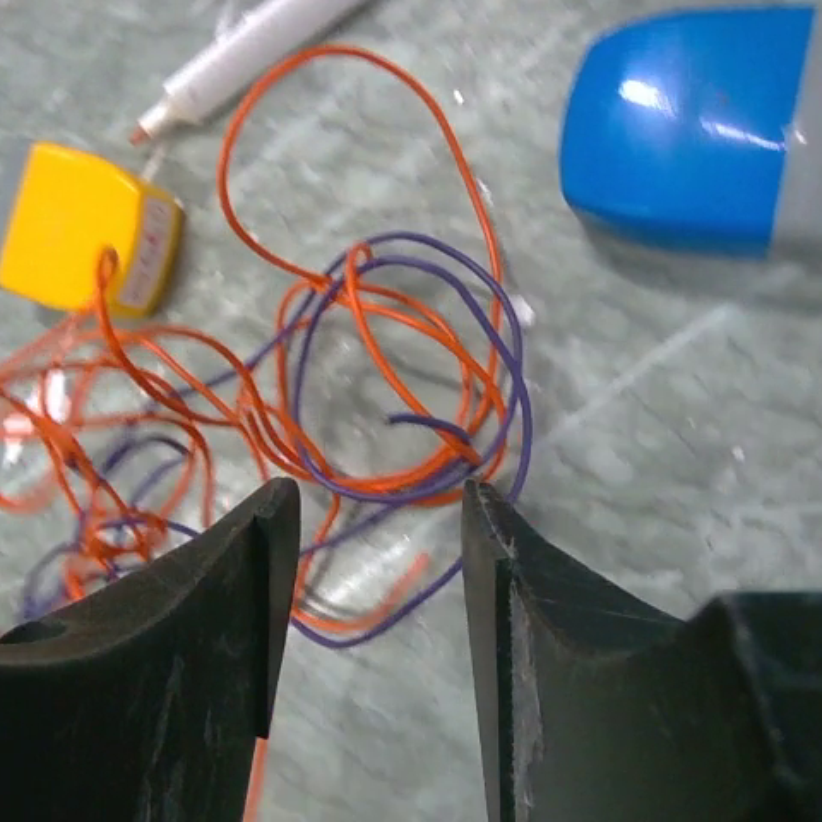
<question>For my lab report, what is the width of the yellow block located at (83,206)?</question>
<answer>~50 millimeters</answer>
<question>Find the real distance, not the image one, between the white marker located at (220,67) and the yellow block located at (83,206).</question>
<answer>~51 millimeters</answer>
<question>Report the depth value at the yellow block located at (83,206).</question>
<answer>~195 millimeters</answer>
